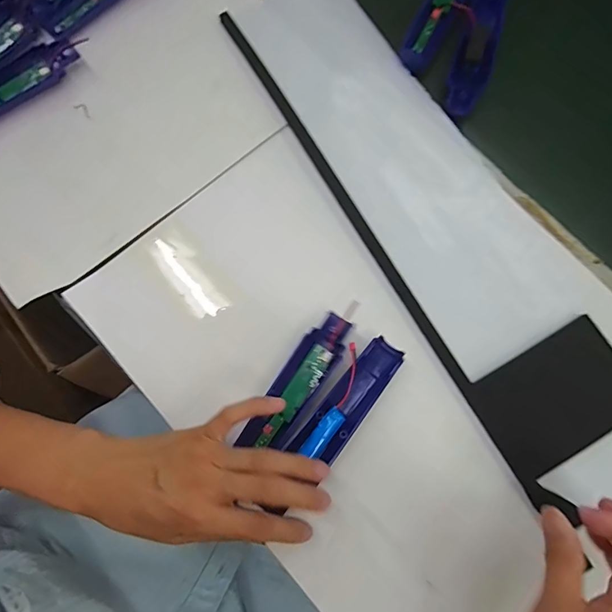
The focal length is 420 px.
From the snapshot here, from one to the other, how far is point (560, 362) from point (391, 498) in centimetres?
18.8

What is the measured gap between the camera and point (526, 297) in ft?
1.231

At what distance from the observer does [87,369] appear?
2.281ft

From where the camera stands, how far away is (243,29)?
44.8cm

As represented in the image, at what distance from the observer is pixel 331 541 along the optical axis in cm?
33.8

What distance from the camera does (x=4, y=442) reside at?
0.957 ft

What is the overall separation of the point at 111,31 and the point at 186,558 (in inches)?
20.78

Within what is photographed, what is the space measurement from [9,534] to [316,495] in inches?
9.61

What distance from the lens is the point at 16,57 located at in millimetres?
429

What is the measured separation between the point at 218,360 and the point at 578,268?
1.104 ft

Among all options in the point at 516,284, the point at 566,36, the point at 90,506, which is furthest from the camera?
the point at 566,36

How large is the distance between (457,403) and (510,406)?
4.8 cm

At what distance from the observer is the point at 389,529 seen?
13.46 inches

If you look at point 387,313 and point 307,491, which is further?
point 387,313

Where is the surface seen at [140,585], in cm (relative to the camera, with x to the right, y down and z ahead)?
(-14.6, 24.8, 36.7)

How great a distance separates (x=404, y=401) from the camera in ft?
1.140

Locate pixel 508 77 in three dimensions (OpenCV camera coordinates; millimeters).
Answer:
(237, -264, 502)

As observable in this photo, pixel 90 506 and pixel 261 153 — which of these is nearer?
pixel 90 506

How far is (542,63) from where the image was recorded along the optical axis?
48.6cm

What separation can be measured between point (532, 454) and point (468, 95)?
1.114ft

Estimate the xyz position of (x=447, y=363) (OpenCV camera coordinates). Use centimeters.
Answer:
(12.4, 5.1, 36.5)

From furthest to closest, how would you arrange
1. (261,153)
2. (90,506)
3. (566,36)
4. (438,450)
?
(566,36)
(261,153)
(438,450)
(90,506)

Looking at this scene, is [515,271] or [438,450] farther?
[515,271]
